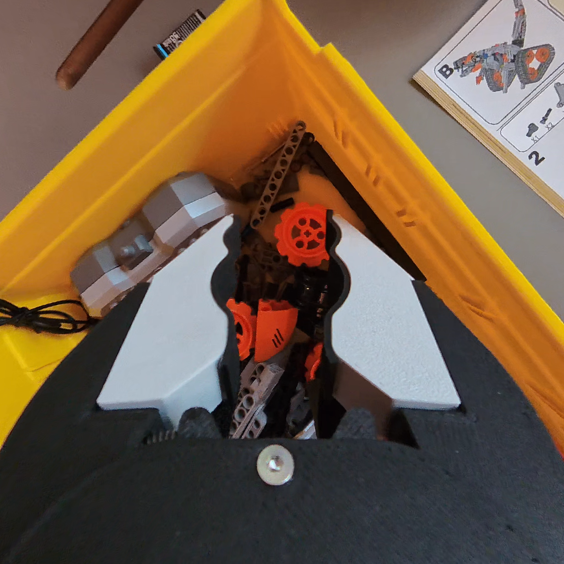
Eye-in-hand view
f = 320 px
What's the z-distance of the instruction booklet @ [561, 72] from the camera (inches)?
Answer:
Maybe 6.2 inches.
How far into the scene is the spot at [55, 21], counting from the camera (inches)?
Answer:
About 8.7 inches from the camera.
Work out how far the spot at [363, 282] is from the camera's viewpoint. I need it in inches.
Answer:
It's roughly 3.7 inches from the lens.
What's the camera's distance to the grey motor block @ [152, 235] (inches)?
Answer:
I'd estimate 6.3 inches.
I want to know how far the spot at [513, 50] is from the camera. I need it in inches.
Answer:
The spot at [513, 50] sits about 6.3 inches away.
